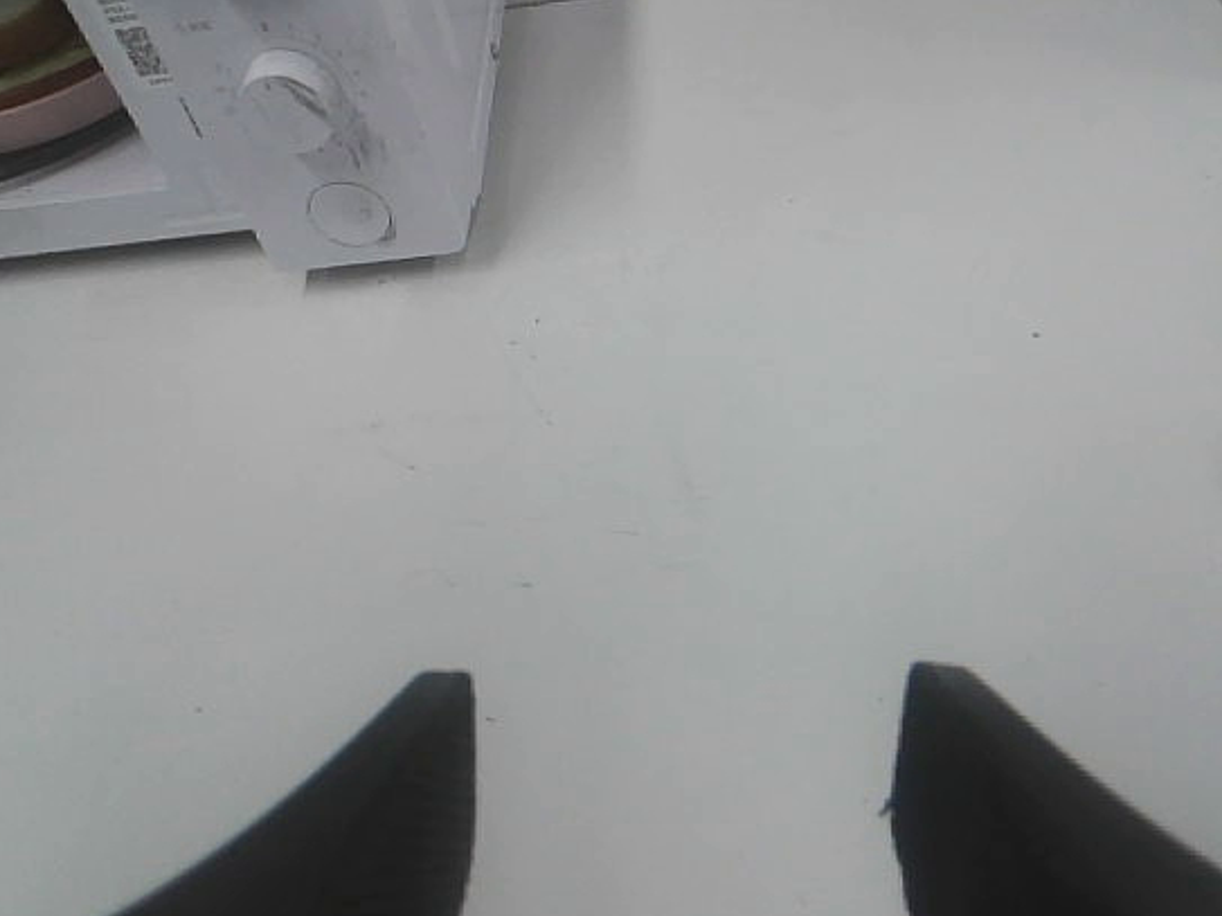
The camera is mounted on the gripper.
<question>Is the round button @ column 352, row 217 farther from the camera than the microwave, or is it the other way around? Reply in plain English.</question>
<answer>For the round button @ column 352, row 217 versus the microwave, the deeper object is the round button.</answer>
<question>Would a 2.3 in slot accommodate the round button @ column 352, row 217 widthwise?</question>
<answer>yes</answer>
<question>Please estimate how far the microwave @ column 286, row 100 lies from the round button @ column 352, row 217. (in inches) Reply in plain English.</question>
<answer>Between the microwave @ column 286, row 100 and the round button @ column 352, row 217, the distance is 2.9 in.</answer>
